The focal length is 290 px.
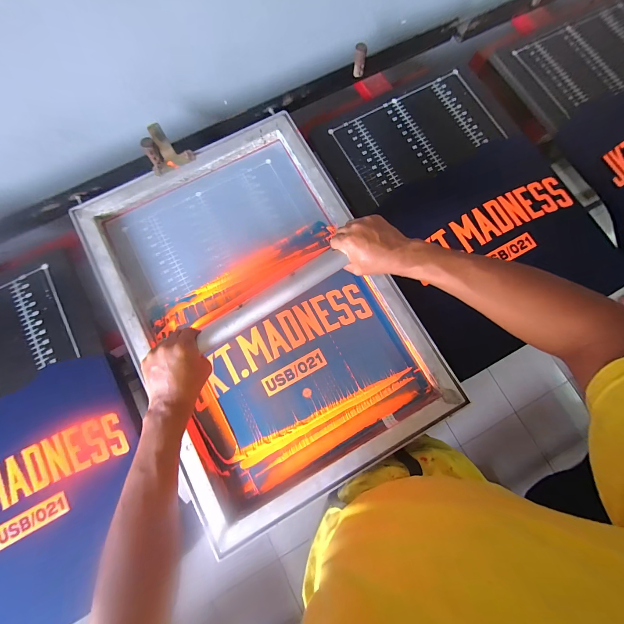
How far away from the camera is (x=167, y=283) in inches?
21.34

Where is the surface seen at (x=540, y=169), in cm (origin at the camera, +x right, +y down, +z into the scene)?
(45.8, -28.6, 57.3)

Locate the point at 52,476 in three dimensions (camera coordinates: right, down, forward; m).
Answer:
(-0.433, 0.274, 0.476)

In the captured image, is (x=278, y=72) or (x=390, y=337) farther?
(x=278, y=72)

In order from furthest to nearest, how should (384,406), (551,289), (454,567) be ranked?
(384,406), (551,289), (454,567)

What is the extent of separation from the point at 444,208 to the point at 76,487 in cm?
84.2

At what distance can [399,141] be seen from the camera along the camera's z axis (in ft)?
2.00

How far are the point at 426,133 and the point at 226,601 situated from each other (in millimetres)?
1581

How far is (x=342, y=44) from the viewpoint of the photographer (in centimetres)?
60.9

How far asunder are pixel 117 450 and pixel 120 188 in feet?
1.57

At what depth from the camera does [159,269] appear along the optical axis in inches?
21.43

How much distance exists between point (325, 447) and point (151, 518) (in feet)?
0.86

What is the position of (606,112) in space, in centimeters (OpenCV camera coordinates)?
(61.5, -41.6, 59.8)

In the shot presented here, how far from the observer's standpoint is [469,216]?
1.876 ft

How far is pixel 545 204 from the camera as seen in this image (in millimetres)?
568

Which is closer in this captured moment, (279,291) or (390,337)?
(279,291)

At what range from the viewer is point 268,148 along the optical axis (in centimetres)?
59.4

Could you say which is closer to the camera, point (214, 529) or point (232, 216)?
point (214, 529)

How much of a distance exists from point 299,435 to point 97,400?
0.36 m

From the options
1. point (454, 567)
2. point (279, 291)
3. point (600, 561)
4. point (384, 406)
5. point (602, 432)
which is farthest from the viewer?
point (384, 406)

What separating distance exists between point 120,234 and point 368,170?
20.17 inches

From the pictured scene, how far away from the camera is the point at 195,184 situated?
57.9 centimetres

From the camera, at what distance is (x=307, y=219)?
56.9cm
